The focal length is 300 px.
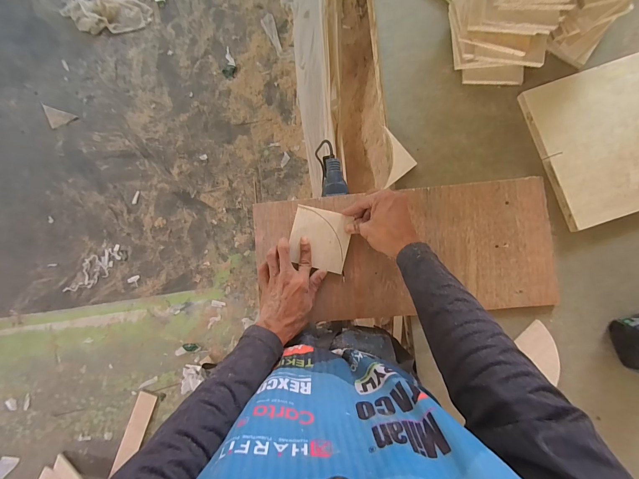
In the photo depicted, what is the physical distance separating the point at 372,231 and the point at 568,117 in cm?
39.6

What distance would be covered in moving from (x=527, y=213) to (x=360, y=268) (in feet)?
0.964

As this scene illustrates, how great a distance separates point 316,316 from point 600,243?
1.609ft

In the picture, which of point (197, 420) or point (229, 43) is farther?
point (229, 43)

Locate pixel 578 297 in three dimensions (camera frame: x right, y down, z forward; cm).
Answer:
(42.7, 9.6, 49.8)

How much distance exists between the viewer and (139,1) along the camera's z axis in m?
1.273

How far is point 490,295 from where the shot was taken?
0.501 meters

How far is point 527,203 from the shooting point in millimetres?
509

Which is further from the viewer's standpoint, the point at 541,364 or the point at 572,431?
the point at 541,364

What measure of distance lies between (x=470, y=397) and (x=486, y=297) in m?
0.222

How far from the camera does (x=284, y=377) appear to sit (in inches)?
14.75

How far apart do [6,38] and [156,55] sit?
1.966 ft

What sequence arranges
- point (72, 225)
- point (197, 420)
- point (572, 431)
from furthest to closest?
1. point (72, 225)
2. point (197, 420)
3. point (572, 431)

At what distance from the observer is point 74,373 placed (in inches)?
50.57

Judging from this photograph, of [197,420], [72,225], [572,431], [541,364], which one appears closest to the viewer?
[572,431]

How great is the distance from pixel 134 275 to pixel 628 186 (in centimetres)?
156.1

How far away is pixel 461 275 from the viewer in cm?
50.6

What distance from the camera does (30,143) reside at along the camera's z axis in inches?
50.30

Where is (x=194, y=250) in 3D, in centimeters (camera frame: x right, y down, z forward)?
(-54.3, 4.8, 131.5)

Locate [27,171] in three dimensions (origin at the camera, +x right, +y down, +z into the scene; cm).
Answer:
(-124.0, -29.1, 128.5)

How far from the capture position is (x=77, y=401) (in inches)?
51.03

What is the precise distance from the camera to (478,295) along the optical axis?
1.651 ft
